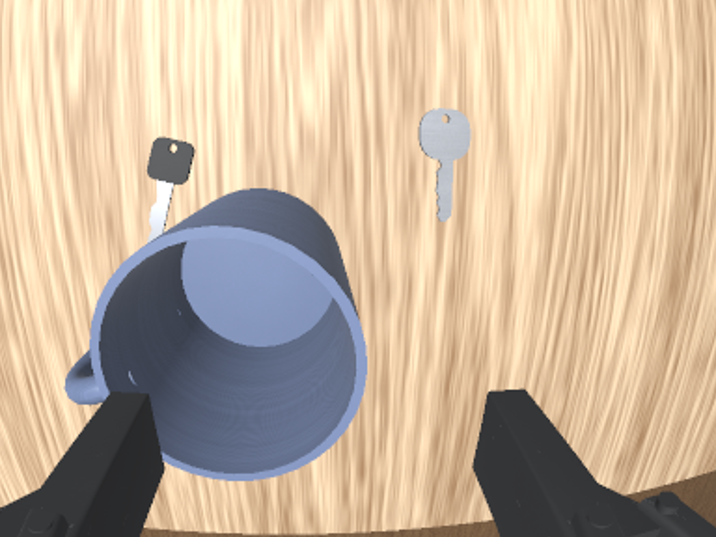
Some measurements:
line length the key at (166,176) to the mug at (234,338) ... 8.4 cm.
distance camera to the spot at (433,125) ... 21.1 cm.
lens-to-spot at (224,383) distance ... 18.8 cm.
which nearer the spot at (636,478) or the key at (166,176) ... The key at (166,176).
